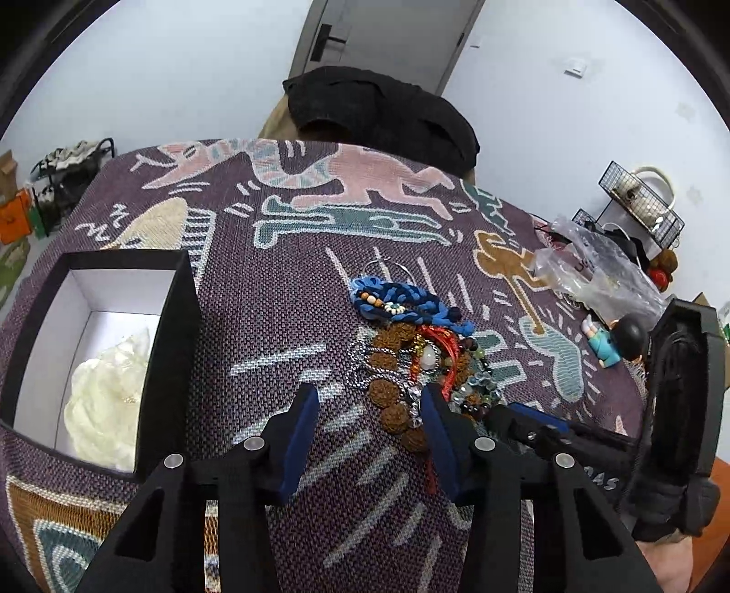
From the camera's viewpoint, the farther of the spot at (x=358, y=204) and the spot at (x=188, y=334) is the spot at (x=358, y=204).
The spot at (x=232, y=203) appears at a camera distance of 26 cm.
The range from the camera to the spot at (x=401, y=195) is 38 cm.
